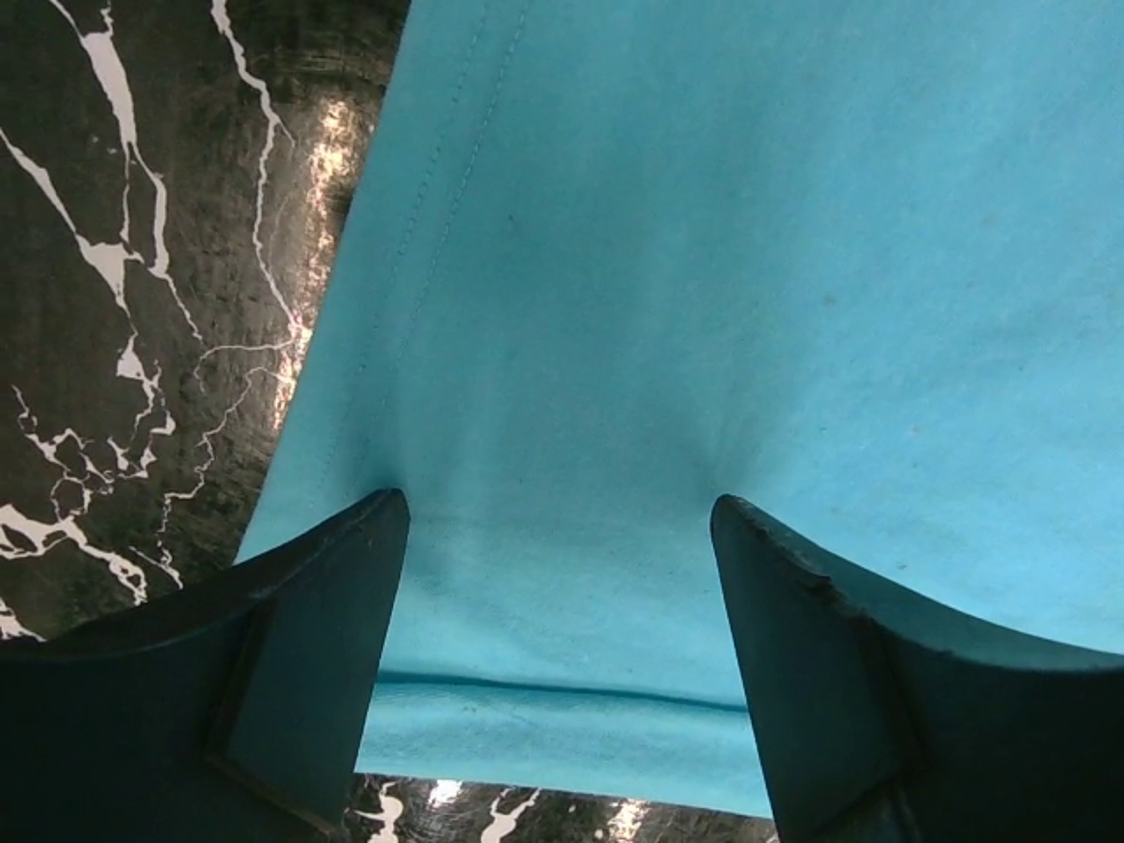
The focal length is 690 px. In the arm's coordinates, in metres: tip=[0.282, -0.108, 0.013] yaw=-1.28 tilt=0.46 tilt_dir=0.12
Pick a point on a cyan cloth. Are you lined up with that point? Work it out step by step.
Cyan cloth: pixel (677, 253)
Going straight down, the gripper lands at: (553, 501)
Error right in the picture ~ 0.023 m
Error up in the picture ~ 0.056 m
Picture right, in the arm's axes = (cos(yaw), sin(yaw)) = (cos(-1.28), sin(-1.28)) = (0.287, -0.958)
Picture up, in the arm's axes = (-sin(yaw), cos(yaw)) = (0.958, 0.287)
Move = error right * picture right + error up * picture up = 0.023 * (0.287, -0.958) + 0.056 * (0.958, 0.287) = (0.060, -0.006) m
Target = tip + move = (0.282, -0.108) + (0.060, -0.006) = (0.342, -0.114) m
Length of the move = sqrt(0.060**2 + (-0.006)**2) = 0.060 m
Lined up (within 0.02 m)? 0.060 >= 0.02, so no
